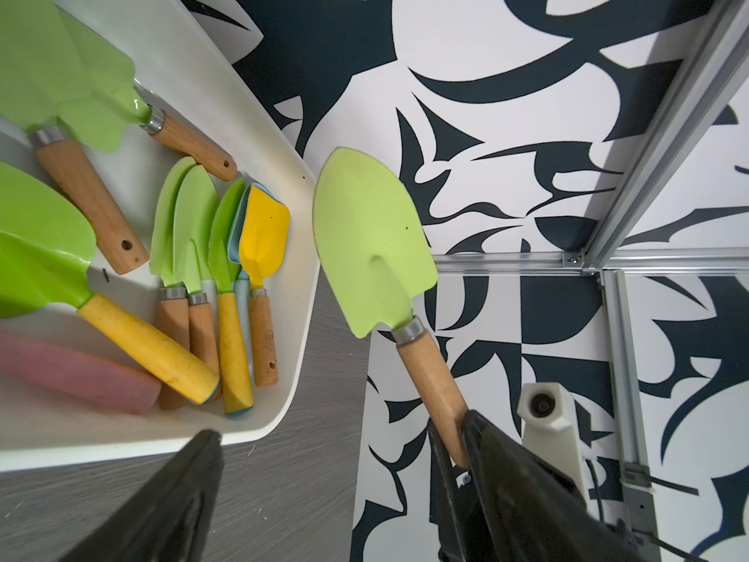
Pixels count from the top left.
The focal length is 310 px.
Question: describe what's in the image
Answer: A gripper holds up a light green hand shovel with a wooden handle next to a white bin full of similar garden tools, with a black-and-white patterned backdrop and metal framing behind.

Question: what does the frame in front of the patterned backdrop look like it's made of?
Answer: It looks like metal, probably aluminum extrusion.

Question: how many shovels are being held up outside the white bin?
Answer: Just one shovel is held outside the bin.

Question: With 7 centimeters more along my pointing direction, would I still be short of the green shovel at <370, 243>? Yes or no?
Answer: Yes

